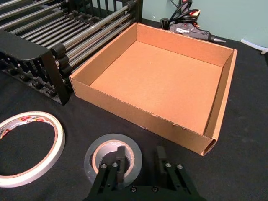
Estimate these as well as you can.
Prompt: Judging by the image, how wide do you think the brown box @ (107, 98) is?
Response: 20.2 cm

Prompt: Identify whichever of the brown box @ (107, 98) and the silver tape @ (94, 157) lies farther from the camera.
Response: The brown box

Prompt: What's the 3D distance the brown box @ (107, 98) to the silver tape @ (94, 157)?
Response: 7.4 cm

